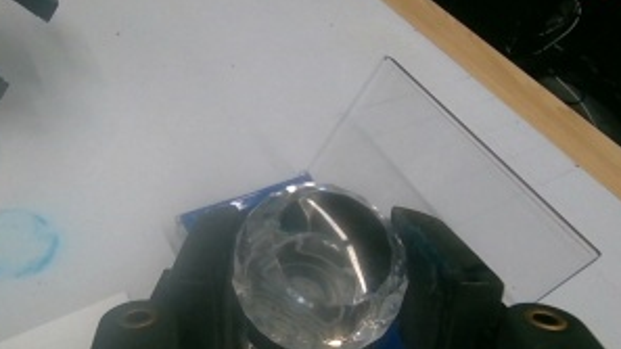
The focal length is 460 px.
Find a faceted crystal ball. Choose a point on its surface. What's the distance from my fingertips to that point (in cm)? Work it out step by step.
Where the fingertips would meet: pixel (313, 258), depth: about 11.2 cm
Faceted crystal ball: pixel (318, 278), depth: about 9.0 cm
Ahead = object depth - fingertip depth = 9.0 - 11.2 = -2.2 cm
Right of the fingertips: about -0.1 cm
Down from the fingertips: about 0.3 cm
Straight-line distance = sqrt(ahead^2 + right^2 + down^2) = sqrt((-2.2)^2 + (-0.1)^2 + 0.3^2) = 2.2 cm
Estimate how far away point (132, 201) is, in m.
0.268
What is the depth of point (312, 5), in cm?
44.1
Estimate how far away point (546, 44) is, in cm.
166.2
